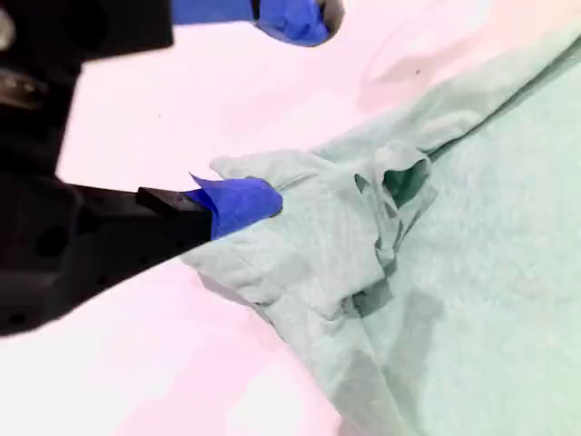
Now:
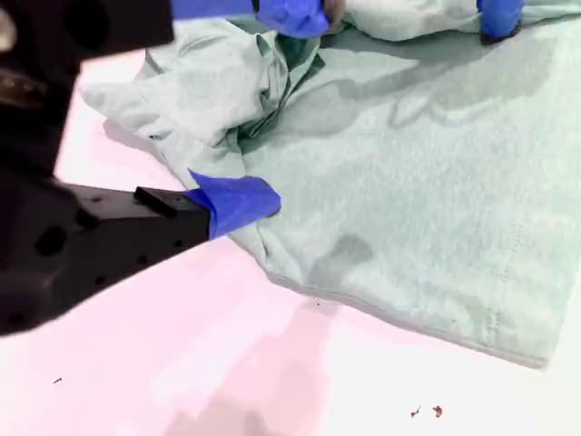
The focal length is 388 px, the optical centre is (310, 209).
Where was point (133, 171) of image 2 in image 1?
[240, 304]
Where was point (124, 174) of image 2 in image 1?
[232, 309]
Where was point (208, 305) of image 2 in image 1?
out of view
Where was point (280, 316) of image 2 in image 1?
out of view
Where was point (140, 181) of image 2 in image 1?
[250, 318]
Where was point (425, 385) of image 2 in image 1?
out of view
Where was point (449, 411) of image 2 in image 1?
out of view
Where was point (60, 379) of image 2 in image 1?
out of view
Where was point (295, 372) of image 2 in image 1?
out of view
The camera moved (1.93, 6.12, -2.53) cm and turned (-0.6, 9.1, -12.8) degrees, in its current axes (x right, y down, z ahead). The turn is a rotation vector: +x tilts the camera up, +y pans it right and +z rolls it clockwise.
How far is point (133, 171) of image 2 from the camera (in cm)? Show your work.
Same point in image 1: (240, 304)
Lens distortion: too large to triangulate
Estimated depth ≈ 21.4 cm
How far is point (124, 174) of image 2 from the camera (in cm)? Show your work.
Same point in image 1: (232, 309)
Lens distortion: too large to triangulate
Estimated depth ≈ 21.6 cm
